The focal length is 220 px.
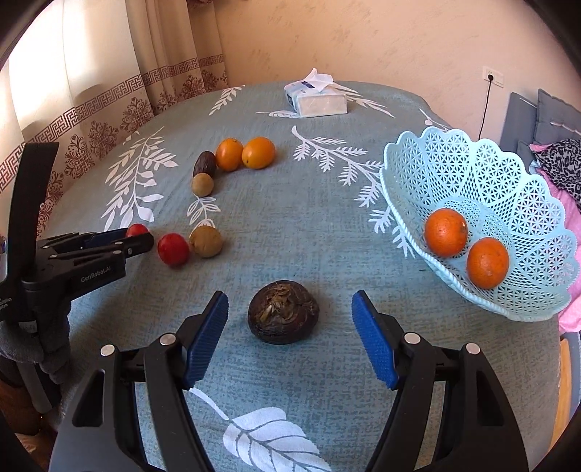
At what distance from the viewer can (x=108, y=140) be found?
1.570 feet

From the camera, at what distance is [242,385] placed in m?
0.11

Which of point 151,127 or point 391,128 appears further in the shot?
point 151,127

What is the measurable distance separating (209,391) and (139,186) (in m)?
0.30

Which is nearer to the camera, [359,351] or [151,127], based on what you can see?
[359,351]

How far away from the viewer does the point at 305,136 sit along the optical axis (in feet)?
1.00

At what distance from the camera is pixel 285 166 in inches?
10.16

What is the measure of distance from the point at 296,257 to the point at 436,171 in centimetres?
17.7

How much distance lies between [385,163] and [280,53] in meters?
1.12

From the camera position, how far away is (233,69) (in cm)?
93.5

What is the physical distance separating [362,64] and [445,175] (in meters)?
1.03

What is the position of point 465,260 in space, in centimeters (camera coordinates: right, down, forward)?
(14.7, 1.9, 14.1)

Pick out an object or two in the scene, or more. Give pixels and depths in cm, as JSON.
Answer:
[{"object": "dark brown fruit", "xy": [283, 316], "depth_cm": 11.7}, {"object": "light blue lattice basket", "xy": [399, 181], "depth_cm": 17.4}]

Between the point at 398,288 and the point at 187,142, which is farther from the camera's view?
the point at 187,142

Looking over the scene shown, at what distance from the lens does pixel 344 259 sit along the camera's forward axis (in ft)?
0.54

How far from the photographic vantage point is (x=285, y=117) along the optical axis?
14.29 inches

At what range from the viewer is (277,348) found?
12.3 cm

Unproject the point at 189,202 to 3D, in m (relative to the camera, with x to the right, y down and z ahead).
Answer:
(-0.112, -0.040, 0.235)
